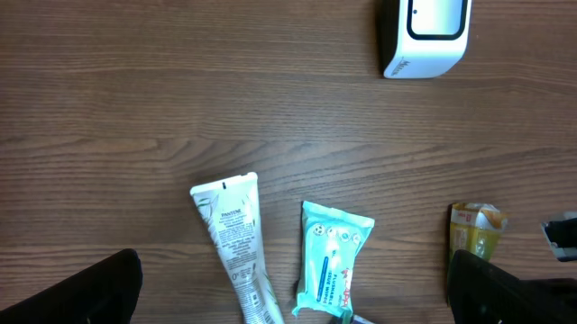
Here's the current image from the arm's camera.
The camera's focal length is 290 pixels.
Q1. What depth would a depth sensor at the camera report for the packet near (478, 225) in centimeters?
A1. Measured from the camera, the packet near (478, 225) is 33.3 centimeters away.

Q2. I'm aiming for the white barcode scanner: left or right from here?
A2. In the photo, the white barcode scanner is found to the right of the gripper.

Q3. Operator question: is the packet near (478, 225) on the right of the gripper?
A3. Yes.

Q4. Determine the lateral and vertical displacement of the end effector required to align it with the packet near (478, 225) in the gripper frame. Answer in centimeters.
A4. The sideways and vertical offset from the gripper's axis to the packet near (478, 225) is 21.7 centimeters to the right and 13.9 centimeters down.

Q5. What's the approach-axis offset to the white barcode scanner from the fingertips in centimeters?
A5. The forward offset of the white barcode scanner from the gripper's fingertips along the approach axis is 30.1 centimeters.

